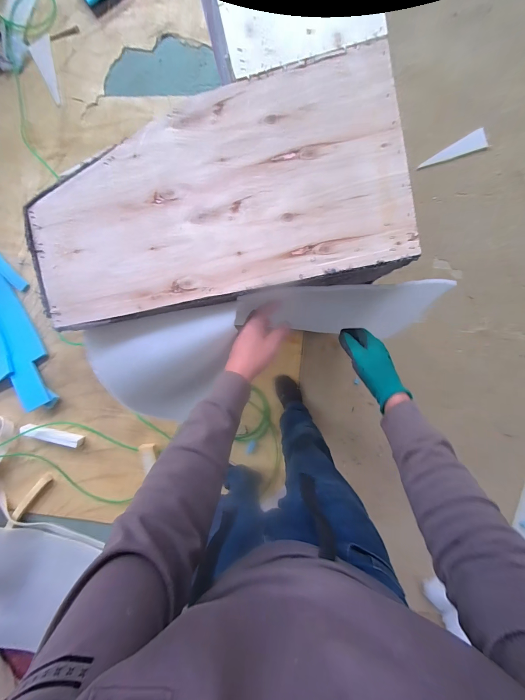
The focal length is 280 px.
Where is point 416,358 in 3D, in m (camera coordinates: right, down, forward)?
(0.750, 0.041, 1.382)

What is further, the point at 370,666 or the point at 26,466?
the point at 26,466

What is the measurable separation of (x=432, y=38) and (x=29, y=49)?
1.718 meters

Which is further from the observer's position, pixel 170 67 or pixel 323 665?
pixel 170 67

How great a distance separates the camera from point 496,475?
1.355 meters

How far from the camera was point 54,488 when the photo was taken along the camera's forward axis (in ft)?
5.008

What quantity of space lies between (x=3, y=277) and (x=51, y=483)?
3.537 feet

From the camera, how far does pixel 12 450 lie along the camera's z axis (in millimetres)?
1499

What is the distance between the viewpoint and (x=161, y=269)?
1.526ft

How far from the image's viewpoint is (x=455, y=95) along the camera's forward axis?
1187 millimetres

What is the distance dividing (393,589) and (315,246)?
0.513 meters

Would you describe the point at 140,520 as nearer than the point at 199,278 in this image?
Yes

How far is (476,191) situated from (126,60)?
166.0cm

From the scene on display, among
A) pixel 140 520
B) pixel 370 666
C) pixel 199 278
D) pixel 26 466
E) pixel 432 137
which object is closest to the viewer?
pixel 370 666

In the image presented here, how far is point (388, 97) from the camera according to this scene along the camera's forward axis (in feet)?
1.368

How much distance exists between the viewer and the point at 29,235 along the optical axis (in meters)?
0.473

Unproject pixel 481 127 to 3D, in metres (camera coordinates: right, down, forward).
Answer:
(0.902, -0.917, 1.174)

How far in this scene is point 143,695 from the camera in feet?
0.578

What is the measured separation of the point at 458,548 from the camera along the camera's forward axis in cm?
33.3

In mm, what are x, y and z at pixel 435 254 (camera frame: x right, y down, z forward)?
(818, -450, 1344)

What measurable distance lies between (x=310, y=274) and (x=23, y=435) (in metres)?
1.724

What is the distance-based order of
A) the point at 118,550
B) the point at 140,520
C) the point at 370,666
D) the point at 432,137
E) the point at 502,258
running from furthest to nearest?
the point at 432,137, the point at 502,258, the point at 140,520, the point at 118,550, the point at 370,666

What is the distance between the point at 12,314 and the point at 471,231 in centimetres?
216.7
